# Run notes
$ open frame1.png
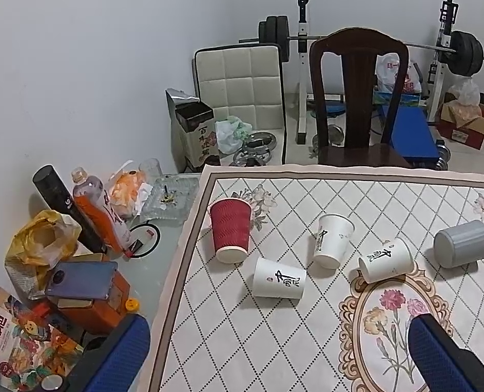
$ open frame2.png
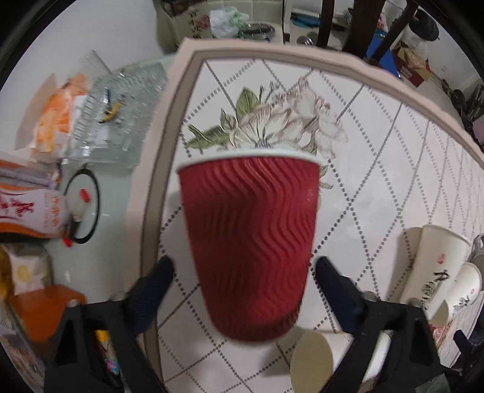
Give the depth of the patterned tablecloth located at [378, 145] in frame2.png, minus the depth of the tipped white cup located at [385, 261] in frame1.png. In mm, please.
-349 mm

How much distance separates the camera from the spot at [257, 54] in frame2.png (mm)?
approximately 179 mm

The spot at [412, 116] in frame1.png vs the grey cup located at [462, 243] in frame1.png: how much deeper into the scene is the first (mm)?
approximately 1283 mm

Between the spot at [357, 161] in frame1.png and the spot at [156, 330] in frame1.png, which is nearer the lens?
the spot at [156, 330] in frame1.png

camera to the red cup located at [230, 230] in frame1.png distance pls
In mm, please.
approximately 611 mm

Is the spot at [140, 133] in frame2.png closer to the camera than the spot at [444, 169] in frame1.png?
yes

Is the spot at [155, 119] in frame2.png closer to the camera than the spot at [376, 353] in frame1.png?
yes

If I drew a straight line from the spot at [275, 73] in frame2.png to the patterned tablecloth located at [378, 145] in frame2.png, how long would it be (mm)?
approximately 144 mm

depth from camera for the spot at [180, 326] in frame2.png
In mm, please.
approximately 156 mm

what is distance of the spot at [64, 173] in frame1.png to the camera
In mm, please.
approximately 650 mm

